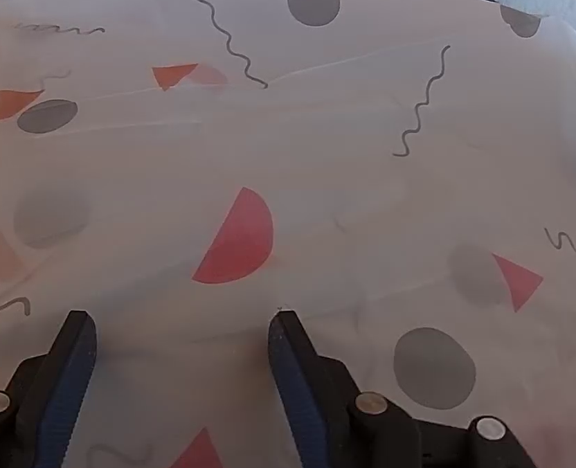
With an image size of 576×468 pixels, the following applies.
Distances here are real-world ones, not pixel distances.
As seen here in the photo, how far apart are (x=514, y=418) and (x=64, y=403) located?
0.135 meters

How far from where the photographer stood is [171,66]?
0.680ft

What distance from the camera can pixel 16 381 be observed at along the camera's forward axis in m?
0.074

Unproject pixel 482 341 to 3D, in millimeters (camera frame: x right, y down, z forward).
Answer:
(71, 38, 138)

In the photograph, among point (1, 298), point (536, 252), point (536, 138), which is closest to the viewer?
point (1, 298)

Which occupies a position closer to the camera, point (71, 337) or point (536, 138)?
point (71, 337)

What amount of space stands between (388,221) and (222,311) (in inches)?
2.96

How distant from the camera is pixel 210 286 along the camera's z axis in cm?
13.2

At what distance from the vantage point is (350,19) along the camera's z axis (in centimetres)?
22.0

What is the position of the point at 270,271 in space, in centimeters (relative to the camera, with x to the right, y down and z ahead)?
(-0.6, 1.2, 13.9)

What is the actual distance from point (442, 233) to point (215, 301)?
3.75 inches

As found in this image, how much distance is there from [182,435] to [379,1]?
0.235 m

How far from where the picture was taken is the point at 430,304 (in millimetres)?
144

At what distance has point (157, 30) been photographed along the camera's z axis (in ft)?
0.744

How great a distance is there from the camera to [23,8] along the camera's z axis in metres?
0.229

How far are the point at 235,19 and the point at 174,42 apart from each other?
0.039 m

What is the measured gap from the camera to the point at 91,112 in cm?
17.6

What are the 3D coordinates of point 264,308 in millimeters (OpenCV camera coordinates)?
(-7, 23, 131)

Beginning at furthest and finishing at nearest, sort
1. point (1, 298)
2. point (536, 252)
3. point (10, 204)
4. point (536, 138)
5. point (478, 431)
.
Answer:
point (536, 138)
point (536, 252)
point (10, 204)
point (1, 298)
point (478, 431)

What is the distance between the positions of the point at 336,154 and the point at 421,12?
0.378 feet

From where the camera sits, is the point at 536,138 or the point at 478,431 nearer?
the point at 478,431

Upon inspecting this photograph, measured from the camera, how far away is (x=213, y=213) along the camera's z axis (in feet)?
0.492

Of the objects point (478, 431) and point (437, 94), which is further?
point (437, 94)
